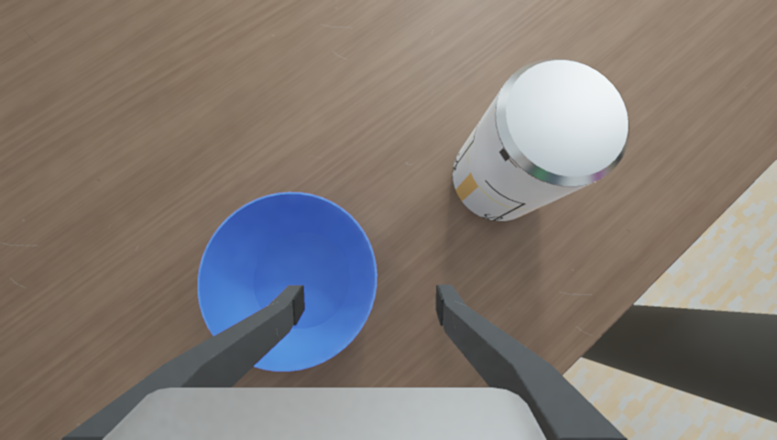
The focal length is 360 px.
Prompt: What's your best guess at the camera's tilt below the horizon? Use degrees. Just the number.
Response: 79

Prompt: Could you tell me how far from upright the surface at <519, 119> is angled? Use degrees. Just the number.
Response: 90

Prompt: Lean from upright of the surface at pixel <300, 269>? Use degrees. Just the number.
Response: 90

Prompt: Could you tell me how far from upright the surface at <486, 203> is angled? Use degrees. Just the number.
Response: 0

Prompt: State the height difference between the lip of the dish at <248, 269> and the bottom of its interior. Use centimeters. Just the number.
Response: 5

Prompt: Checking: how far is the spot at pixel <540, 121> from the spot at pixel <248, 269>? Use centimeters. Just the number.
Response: 22

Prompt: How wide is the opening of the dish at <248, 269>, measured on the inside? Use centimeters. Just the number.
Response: 11

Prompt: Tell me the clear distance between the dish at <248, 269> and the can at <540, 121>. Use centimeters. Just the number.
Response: 8

